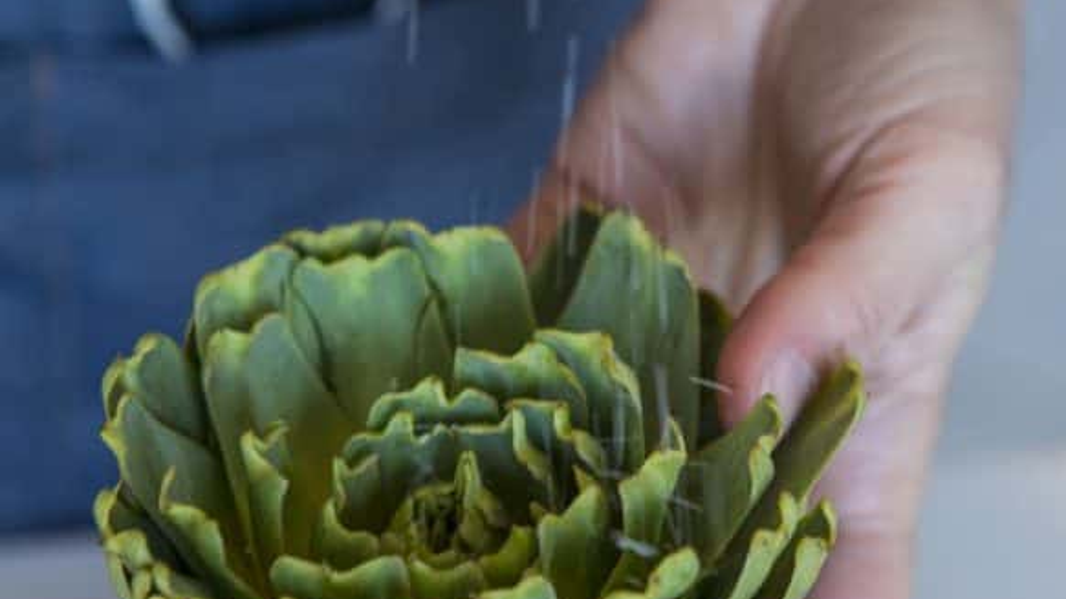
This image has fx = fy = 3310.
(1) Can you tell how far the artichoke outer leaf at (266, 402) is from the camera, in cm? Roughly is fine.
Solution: Around 44 cm
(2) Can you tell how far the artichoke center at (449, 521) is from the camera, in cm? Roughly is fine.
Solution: Around 43 cm
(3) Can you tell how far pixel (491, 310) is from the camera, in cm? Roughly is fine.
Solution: Around 45 cm
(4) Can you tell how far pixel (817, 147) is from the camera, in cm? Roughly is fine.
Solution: Around 53 cm
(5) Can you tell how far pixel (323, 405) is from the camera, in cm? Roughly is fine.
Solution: Around 45 cm
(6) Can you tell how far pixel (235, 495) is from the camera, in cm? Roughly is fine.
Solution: Around 44 cm
